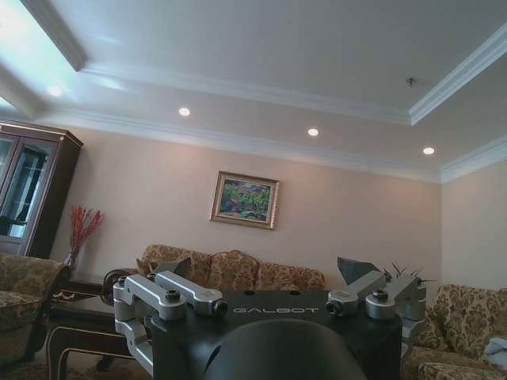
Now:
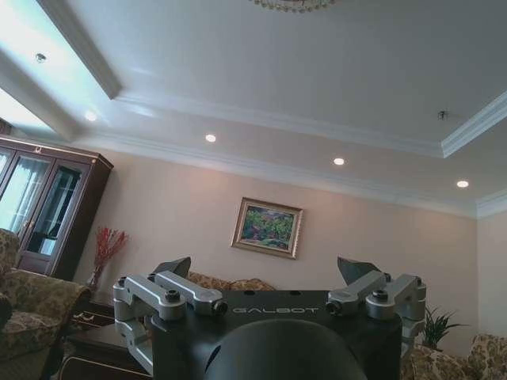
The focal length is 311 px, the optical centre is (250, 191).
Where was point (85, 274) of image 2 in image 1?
[62, 254]
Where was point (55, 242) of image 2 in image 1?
[26, 224]
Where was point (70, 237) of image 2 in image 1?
[42, 218]
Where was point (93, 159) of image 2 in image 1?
[61, 136]
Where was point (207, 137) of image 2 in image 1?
[181, 111]
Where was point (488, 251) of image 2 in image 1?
[451, 213]
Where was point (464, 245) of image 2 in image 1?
[430, 209]
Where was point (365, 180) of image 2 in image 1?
[338, 150]
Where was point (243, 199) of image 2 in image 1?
[220, 173]
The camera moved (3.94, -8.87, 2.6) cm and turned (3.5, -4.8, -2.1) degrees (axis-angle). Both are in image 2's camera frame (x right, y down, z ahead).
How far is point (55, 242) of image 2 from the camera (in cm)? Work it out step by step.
In image 1: (26, 224)
Lens distortion: small
With the camera's turn undone = (26, 224) rotated by (-3.5, 4.8, 2.1) degrees = (61, 234)
Parallax in y = 234 - 242 = -8 px, too small to triangulate
Estimated depth: about 323.9 cm
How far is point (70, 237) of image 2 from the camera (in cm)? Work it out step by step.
In image 1: (42, 218)
Lens distortion: small
With the camera's turn undone = (42, 218) rotated by (-3.5, 4.8, 2.1) degrees = (76, 229)
Parallax in y = 229 - 237 = -8 px, too small to triangulate
Estimated depth: about 330.2 cm
